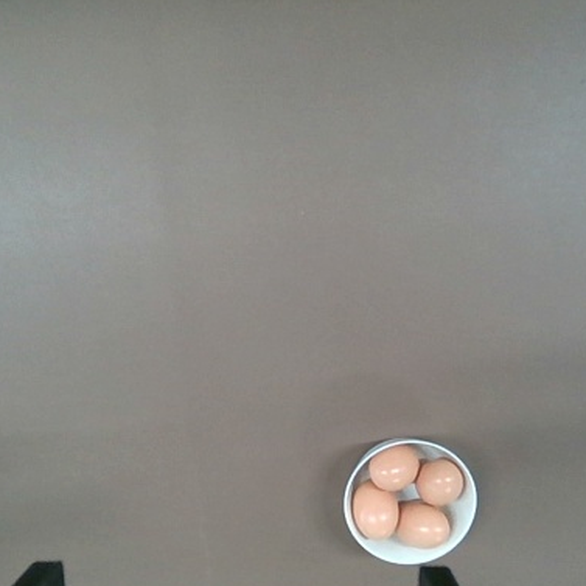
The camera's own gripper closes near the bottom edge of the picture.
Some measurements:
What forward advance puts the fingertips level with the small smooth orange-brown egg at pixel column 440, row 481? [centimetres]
35.4 cm.

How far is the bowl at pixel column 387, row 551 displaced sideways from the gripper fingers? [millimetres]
Right 106 mm.

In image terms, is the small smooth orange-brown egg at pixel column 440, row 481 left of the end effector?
Nope.

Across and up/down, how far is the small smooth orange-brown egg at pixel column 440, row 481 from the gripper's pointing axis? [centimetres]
Right 14.9 cm, then down 8.8 cm.

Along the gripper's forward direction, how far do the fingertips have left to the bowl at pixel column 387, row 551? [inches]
14.3 in.

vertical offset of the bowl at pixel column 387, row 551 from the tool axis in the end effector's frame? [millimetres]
Down 156 mm.

